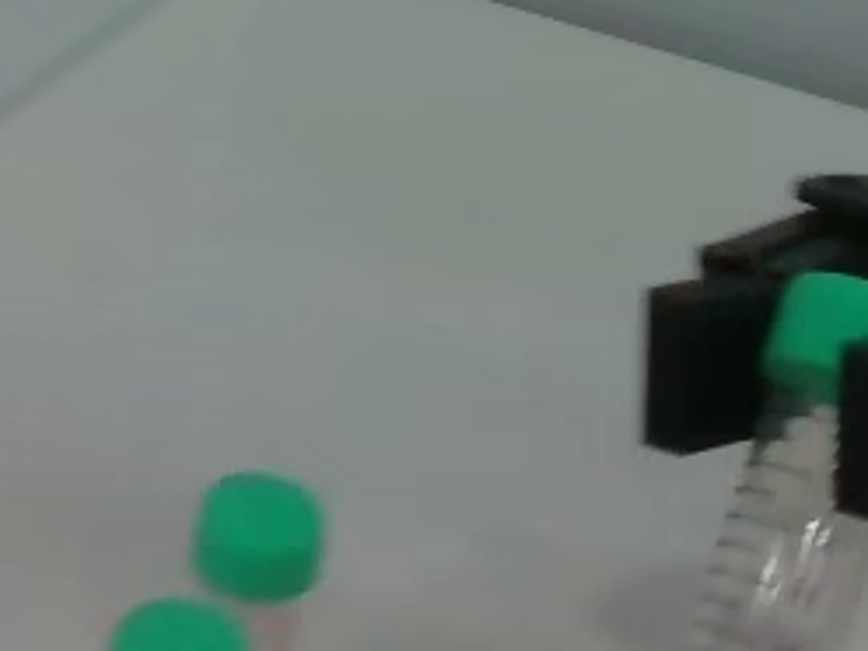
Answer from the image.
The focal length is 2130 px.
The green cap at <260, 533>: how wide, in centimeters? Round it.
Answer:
2 cm
